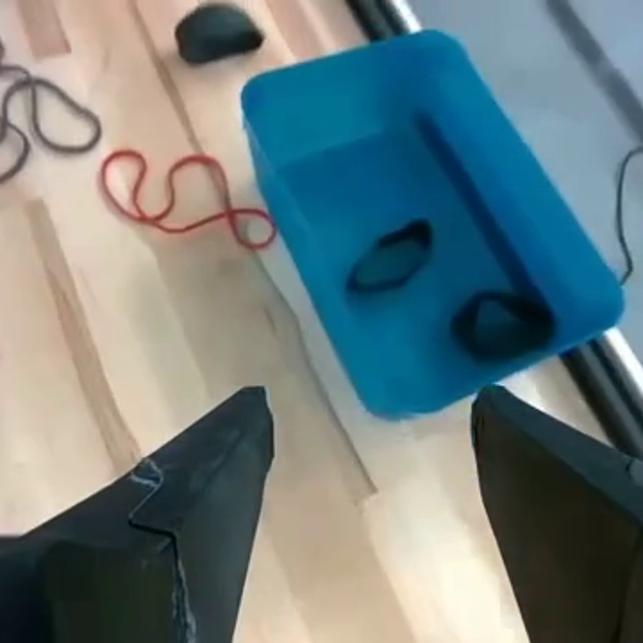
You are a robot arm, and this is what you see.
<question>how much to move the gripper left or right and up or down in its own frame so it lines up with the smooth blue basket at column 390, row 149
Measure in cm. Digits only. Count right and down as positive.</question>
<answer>+2.9, -2.6</answer>
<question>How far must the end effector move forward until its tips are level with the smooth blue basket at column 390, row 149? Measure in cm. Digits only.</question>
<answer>27.6</answer>
